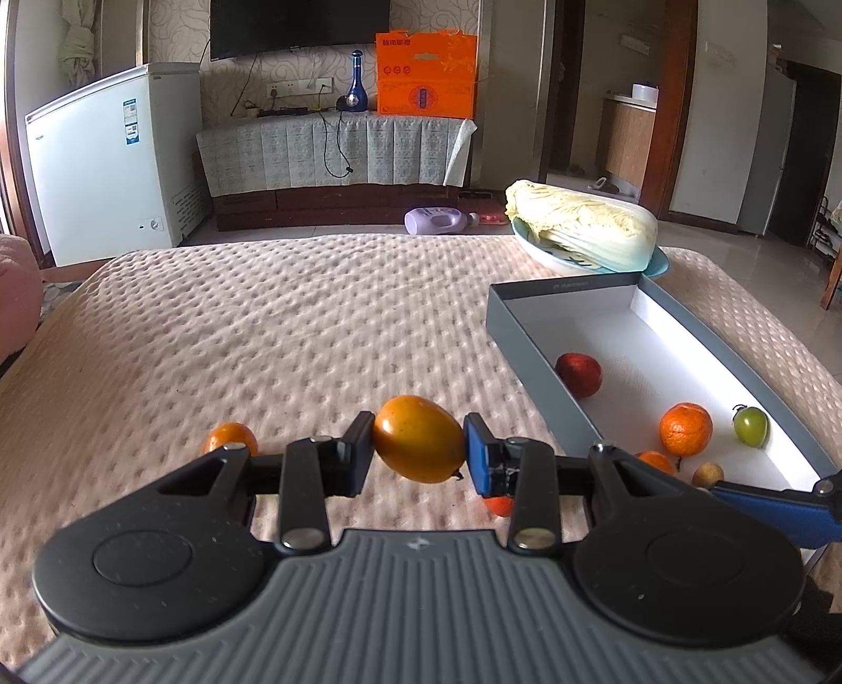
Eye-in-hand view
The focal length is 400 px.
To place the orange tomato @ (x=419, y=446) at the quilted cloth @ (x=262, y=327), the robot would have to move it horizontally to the left in the image.
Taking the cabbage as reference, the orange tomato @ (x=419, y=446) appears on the left side in the photo.
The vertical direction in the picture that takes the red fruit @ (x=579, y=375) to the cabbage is up.
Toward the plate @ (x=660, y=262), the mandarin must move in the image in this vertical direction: up.
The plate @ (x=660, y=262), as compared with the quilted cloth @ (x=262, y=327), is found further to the right in the image.
